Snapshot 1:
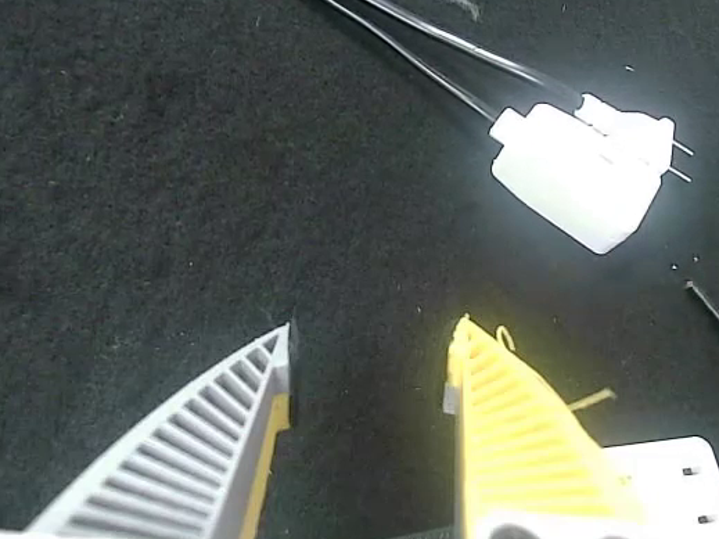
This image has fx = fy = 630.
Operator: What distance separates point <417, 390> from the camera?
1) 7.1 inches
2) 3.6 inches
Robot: 1) 7.1 inches
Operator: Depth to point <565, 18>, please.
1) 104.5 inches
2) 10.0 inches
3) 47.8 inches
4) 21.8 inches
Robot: 2) 10.0 inches
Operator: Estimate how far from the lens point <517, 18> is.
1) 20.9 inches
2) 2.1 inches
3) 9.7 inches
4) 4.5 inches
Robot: 3) 9.7 inches
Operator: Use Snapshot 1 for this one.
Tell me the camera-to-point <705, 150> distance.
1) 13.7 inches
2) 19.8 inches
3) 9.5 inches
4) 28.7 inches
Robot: 3) 9.5 inches
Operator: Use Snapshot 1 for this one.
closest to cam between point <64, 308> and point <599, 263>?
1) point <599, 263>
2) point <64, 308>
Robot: 2) point <64, 308>
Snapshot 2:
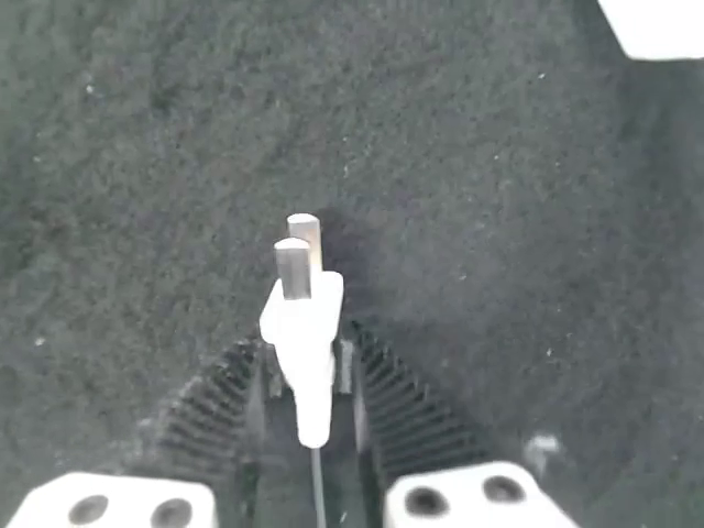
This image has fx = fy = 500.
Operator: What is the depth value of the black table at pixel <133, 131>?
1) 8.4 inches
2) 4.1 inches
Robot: 2) 4.1 inches
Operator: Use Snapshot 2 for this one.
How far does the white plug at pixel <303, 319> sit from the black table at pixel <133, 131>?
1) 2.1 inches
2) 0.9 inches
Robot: 1) 2.1 inches
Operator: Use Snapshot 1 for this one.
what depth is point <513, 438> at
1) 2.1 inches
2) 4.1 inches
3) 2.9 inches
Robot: 2) 4.1 inches
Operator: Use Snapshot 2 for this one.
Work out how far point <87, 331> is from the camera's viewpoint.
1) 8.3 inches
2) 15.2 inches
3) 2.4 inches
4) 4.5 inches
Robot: 4) 4.5 inches
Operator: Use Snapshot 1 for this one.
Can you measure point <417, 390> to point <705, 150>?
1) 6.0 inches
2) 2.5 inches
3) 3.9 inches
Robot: 1) 6.0 inches
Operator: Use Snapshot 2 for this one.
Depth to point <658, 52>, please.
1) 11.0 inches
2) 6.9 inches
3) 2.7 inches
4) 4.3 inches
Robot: 4) 4.3 inches
